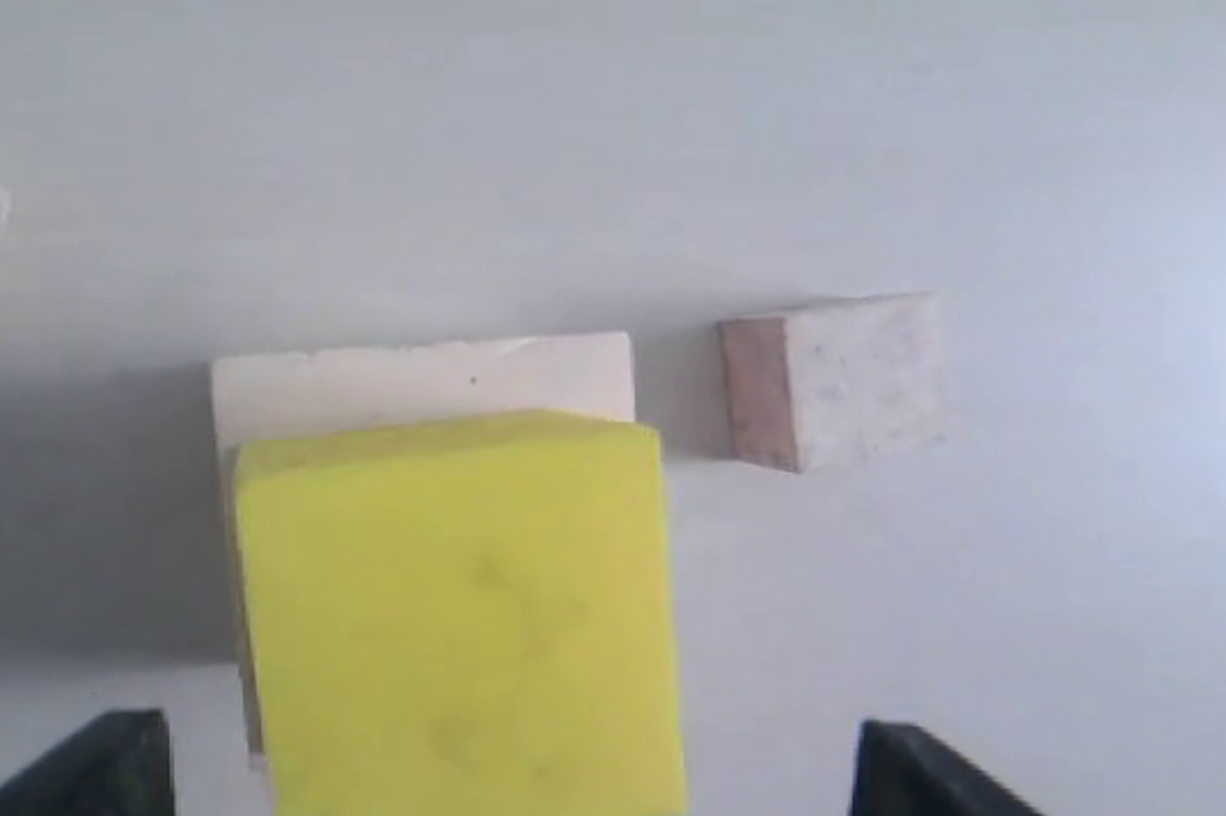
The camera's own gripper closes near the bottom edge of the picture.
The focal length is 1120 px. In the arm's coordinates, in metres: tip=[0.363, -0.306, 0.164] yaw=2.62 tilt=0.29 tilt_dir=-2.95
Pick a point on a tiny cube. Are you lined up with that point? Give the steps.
Tiny cube: at (835, 383)
Spot straight below the gripper: (464, 682)
Gap right in the picture ~ 0.109 m
Gap up in the picture ~ 0.033 m
Picture right, in the arm's axes = (cos(yaw), sin(yaw)) = (cos(2.62), sin(2.62)) = (-0.867, 0.498)
Picture up, in the arm's axes = (-sin(yaw), cos(yaw)) = (-0.498, -0.867)
Move = gap right * picture right + gap up * picture up = 0.109 * (-0.867, 0.498) + 0.033 * (-0.498, -0.867) = (-0.111, 0.026) m
Target = tip + move = (0.363, -0.306) + (-0.111, 0.026) = (0.252, -0.280) m
Length of the move = sqrt((-0.111)**2 + 0.026**2) = 0.114 m
Lined up (within 0.02 m)? 0.114 >= 0.02, so no
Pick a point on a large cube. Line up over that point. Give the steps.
Large cube: at (459, 578)
Spot straight below the gripper: (464, 682)
Gap right in the picture ~ -0.001 m
Gap up in the picture ~ 0.014 m
Picture right, in the arm's axes = (cos(yaw), sin(yaw)) = (cos(2.62), sin(2.62)) = (-0.867, 0.498)
Picture up, in the arm's axes = (-sin(yaw), cos(yaw)) = (-0.498, -0.867)
Move = gap right * picture right + gap up * picture up = -0.001 * (-0.867, 0.498) + 0.014 * (-0.498, -0.867) = (-0.006, -0.013) m
Target = tip + move = (0.363, -0.306) + (-0.006, -0.013) = (0.357, -0.319) m
Length of the move = sqrt((-0.006)**2 + (-0.013)**2) = 0.014 m
Lined up to begin with (within 0.02 m)? 0.014 < 0.02, so yes
